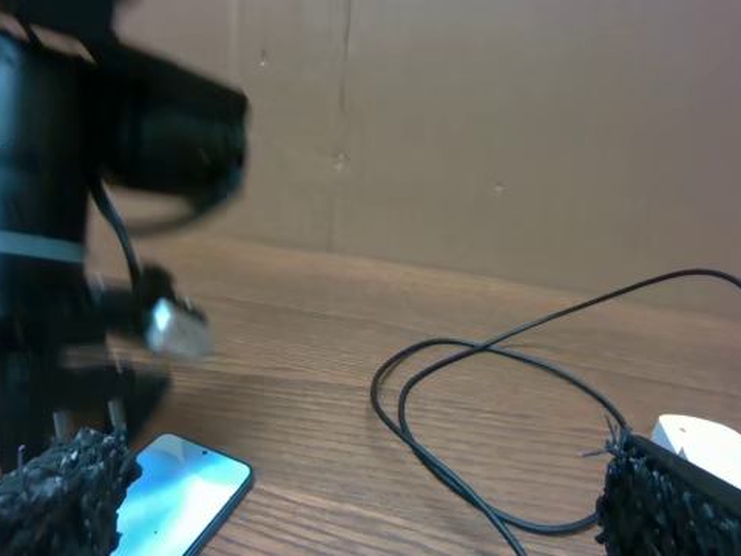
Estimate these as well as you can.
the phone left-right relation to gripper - left
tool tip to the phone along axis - 13.9 centimetres
